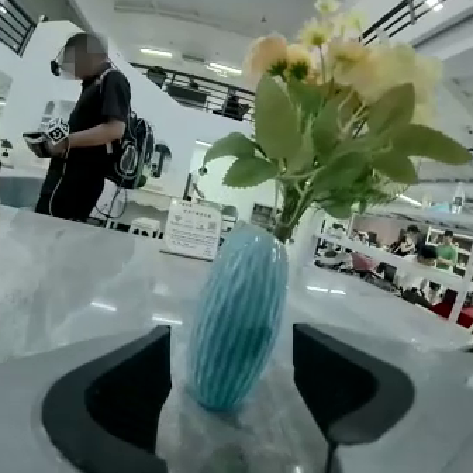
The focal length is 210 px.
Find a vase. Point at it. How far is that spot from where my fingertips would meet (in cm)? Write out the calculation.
Where the fingertips would meet: at (250, 319), depth ≈ 11.0 cm
Vase: at (240, 317), depth ≈ 10.5 cm
Ahead = object depth - fingertip depth = 10.5 - 11.0 = -0.5 cm
Right of the fingertips ≈ -0.6 cm
Down from the fingertips ≈ -0.3 cm
Straight-line distance = sqrt(ahead^2 + right^2 + down^2) = sqrt((-0.5)^2 + (-0.6)^2 + (-0.3)^2) = 0.8 cm
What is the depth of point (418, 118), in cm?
10.4
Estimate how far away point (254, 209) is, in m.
6.18
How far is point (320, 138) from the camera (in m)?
0.12
